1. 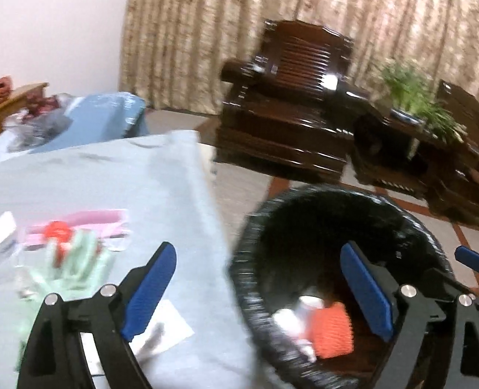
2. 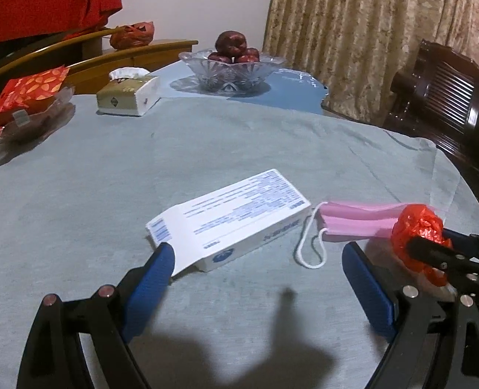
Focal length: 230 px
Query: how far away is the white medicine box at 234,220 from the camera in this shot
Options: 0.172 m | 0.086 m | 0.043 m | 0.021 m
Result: 0.172 m
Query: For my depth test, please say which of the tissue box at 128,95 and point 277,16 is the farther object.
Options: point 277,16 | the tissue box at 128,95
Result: point 277,16
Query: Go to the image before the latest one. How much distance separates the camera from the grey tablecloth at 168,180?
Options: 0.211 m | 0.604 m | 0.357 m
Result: 0.357 m
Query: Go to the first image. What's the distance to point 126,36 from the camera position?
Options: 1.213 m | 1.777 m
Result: 1.777 m
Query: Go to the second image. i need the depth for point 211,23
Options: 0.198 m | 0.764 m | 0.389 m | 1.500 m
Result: 1.500 m
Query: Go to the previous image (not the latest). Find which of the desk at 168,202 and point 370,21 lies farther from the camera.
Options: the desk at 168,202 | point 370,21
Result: point 370,21
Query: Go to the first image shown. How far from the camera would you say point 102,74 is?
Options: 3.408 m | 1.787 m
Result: 1.787 m
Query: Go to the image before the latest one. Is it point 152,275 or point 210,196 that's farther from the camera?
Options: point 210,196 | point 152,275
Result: point 210,196
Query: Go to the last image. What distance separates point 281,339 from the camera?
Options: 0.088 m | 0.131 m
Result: 0.131 m
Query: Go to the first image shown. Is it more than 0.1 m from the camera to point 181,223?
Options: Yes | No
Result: Yes
